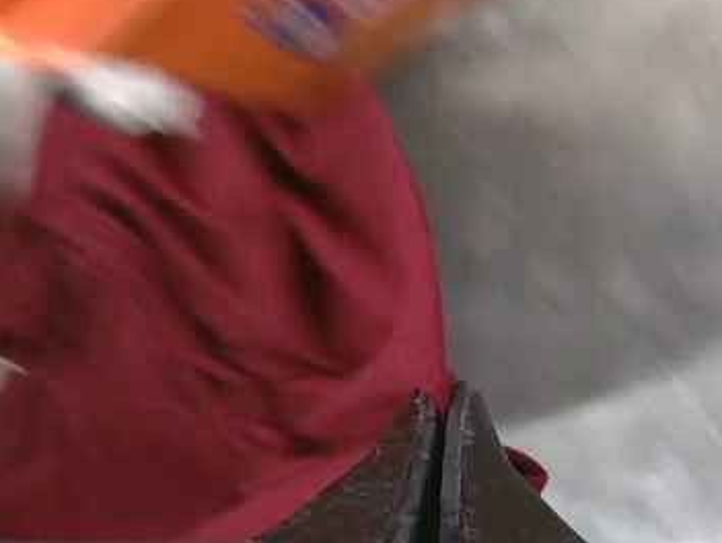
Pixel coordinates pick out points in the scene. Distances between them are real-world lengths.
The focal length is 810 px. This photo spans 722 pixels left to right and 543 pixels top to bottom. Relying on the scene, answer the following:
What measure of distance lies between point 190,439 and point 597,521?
24.0 centimetres

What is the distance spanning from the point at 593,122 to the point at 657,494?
163 mm

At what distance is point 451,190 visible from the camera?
15.55 inches

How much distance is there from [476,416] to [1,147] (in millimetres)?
622

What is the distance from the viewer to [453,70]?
1.313 ft

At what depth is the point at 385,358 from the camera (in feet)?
1.262

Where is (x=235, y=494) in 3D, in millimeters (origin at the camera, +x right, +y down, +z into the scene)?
(-67, 122, 448)

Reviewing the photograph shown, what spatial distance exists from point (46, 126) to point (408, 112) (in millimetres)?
316

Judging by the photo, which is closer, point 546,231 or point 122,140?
point 546,231

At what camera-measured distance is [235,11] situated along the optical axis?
348 mm

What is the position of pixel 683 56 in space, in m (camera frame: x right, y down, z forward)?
(0.134, -0.090, 0.326)

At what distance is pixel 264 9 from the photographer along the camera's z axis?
351mm

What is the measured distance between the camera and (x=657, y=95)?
0.332m

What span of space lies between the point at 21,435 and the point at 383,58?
343mm

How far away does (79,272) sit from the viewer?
55.4 cm

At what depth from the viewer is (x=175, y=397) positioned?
18.91 inches

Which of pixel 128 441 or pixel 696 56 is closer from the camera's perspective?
pixel 696 56

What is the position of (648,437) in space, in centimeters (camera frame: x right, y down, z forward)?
(11.9, 6.9, 32.1)

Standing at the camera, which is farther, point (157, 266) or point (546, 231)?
point (157, 266)

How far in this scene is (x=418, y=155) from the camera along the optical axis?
41.0cm

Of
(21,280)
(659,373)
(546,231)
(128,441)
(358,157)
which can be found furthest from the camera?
(21,280)

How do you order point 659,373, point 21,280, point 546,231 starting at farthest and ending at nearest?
1. point 21,280
2. point 546,231
3. point 659,373

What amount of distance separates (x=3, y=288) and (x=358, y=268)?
334 millimetres
